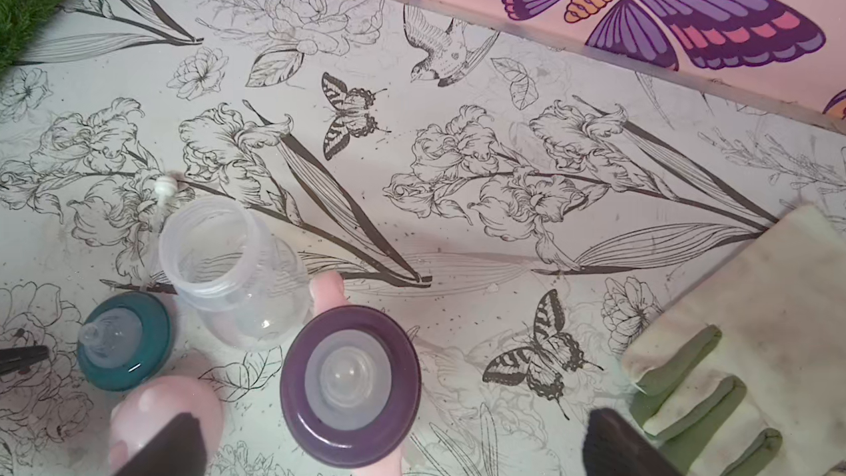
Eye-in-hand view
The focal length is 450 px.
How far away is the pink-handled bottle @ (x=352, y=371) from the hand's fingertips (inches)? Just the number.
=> 4
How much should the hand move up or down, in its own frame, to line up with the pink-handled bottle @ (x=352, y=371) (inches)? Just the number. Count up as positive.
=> -3
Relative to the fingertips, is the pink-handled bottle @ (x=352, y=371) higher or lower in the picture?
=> higher
